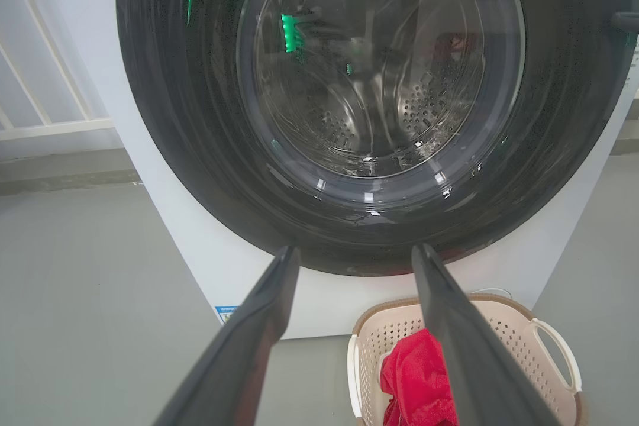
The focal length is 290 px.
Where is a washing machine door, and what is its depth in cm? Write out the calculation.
Position in the image: (173, 148)
Opposite edges: (152, 138), (599, 138)
Apparent size = 599 - 152 = 447 px
Actual size ~ 48.6 cm
Depth = focal length * actual size / apparent size = 290 * 48.6 / 447 = 31.5 cm
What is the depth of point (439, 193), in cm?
39.6
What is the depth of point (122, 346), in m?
0.628
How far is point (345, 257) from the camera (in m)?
0.412
